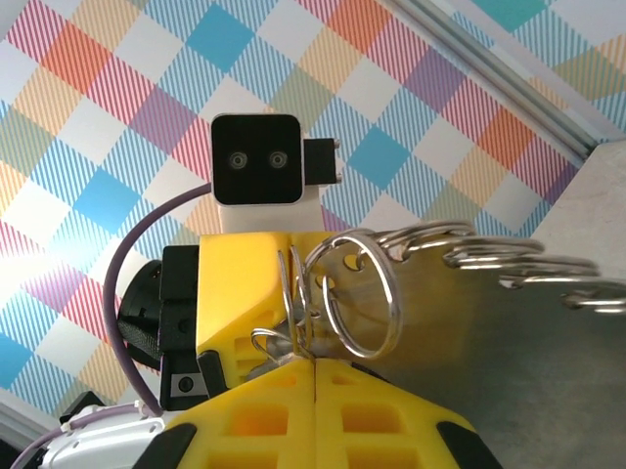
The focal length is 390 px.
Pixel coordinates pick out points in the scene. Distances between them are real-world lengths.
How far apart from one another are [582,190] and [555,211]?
2.04 inches

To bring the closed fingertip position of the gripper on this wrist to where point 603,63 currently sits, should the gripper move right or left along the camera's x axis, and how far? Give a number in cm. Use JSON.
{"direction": "right", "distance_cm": 42.2}

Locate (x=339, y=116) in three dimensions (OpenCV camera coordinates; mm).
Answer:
(57, -215, 693)

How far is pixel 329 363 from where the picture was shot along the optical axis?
86 mm

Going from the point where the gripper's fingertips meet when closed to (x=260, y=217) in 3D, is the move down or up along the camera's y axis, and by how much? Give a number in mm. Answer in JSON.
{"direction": "up", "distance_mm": 44}

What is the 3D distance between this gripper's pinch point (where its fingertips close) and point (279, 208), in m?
0.101

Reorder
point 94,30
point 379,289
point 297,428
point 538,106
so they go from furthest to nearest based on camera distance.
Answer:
point 538,106, point 94,30, point 379,289, point 297,428

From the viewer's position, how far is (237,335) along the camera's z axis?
100mm

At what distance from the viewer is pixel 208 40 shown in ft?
2.180

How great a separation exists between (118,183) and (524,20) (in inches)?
27.73

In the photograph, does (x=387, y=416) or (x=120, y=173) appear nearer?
(x=387, y=416)

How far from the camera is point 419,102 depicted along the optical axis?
2.302ft

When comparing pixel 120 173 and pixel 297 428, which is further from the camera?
pixel 120 173

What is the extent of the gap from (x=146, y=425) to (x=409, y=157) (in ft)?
1.949

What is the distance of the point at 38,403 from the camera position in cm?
70.4

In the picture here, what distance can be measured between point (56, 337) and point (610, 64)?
998 millimetres

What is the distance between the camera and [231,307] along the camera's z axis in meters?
0.100

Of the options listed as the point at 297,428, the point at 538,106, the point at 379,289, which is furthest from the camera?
the point at 538,106

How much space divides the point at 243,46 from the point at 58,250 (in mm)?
489

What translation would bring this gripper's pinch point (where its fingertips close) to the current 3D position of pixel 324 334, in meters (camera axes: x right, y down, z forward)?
(0.003, -0.009, 0.007)

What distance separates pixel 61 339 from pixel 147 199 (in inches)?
11.90

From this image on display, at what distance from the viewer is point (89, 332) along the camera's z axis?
0.697 metres

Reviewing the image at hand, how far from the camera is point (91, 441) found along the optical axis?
1.045 feet

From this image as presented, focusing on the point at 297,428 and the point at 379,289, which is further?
the point at 379,289

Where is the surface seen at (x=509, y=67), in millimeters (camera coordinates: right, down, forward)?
(357, -299, 677)

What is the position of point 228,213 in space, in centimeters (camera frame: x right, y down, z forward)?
(-3.7, -1.0, 17.9)

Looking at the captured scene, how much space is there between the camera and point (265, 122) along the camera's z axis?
0.579 feet
